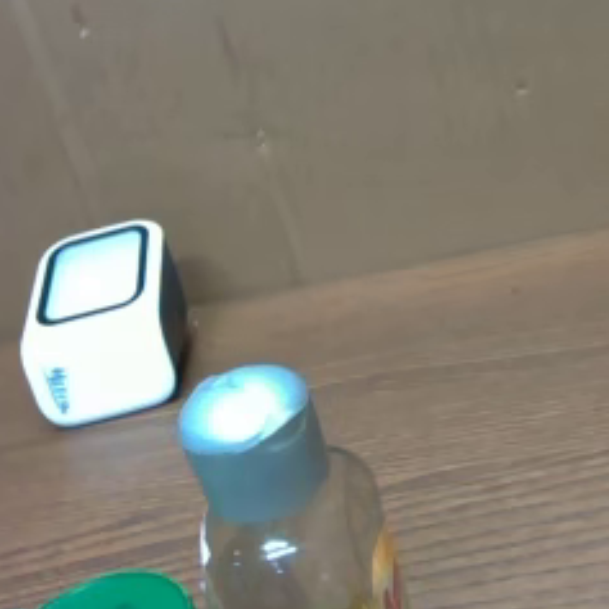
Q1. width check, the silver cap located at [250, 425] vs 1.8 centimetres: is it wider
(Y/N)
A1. Y

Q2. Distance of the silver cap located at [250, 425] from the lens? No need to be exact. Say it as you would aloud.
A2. eighteen centimetres

